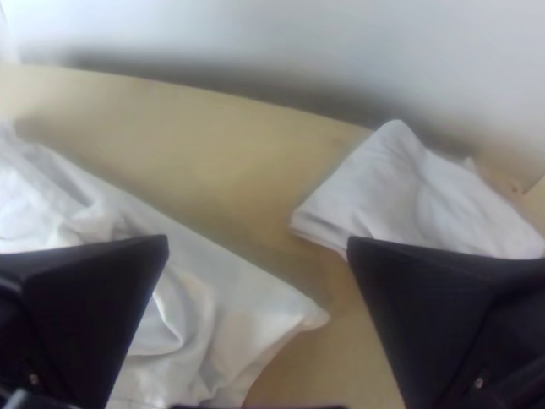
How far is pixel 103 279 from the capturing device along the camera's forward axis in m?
0.065

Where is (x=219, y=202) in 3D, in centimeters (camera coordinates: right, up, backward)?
(-5.6, 0.2, -30.3)

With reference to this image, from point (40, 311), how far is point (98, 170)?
32.8 centimetres

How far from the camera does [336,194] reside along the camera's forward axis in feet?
0.884

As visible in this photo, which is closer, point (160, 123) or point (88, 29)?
point (160, 123)

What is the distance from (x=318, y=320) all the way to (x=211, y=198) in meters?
0.165

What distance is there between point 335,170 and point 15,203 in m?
0.379

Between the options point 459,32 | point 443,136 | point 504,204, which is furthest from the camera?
point 443,136

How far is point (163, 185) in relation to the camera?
0.310 metres

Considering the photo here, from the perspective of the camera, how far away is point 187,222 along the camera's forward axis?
0.291m

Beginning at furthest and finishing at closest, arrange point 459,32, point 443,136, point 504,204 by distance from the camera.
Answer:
1. point 443,136
2. point 459,32
3. point 504,204

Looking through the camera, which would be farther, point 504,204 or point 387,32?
point 387,32

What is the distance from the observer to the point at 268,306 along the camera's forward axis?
9.13 inches

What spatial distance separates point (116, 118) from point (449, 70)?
56.0 centimetres

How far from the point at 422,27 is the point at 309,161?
1.026 feet

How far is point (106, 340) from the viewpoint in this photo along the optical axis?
64 millimetres

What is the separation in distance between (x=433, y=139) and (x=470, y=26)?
27.1cm

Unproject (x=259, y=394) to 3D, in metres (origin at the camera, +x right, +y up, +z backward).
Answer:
(-0.009, -0.169, -0.216)

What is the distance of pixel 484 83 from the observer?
0.398 meters

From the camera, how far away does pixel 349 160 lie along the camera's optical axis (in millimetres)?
297

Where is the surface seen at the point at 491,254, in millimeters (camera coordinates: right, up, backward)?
(222, -59, -231)

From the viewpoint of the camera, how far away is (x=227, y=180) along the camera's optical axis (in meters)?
0.316

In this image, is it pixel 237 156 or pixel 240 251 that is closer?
pixel 240 251
